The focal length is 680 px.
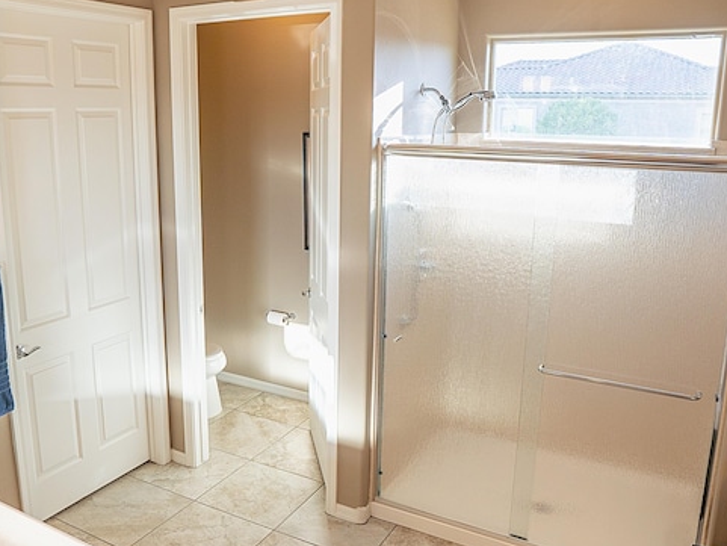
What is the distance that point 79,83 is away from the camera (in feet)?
9.61

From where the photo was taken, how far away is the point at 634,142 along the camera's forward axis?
11.8 ft

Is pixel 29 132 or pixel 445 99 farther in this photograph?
pixel 445 99

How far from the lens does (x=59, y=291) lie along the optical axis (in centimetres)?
299

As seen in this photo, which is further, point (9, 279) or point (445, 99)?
point (445, 99)

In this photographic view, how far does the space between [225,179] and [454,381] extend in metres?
2.11

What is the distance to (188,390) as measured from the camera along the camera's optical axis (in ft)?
11.6

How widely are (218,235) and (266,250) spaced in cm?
38

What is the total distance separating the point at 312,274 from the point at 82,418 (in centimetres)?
136

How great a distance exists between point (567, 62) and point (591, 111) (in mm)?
292

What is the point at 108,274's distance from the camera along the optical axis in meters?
3.21

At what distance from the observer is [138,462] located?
11.7 ft

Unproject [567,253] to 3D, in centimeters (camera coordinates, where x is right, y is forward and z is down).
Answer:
(80, 271, -8)

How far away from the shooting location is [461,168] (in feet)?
9.40

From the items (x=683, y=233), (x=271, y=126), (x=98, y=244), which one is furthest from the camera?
(x=271, y=126)

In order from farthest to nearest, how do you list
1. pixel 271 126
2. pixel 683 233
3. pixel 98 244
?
pixel 271 126 → pixel 98 244 → pixel 683 233

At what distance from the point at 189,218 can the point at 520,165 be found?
1.61 m

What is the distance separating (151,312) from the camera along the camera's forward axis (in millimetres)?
3448

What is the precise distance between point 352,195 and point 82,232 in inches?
49.4

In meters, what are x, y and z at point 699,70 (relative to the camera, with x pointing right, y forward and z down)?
(1.65, 3.43, -1.00)

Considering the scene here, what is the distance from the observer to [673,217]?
2.51 m

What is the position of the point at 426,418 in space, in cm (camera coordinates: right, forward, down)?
(29, 316, 66)

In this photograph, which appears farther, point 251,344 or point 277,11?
point 251,344
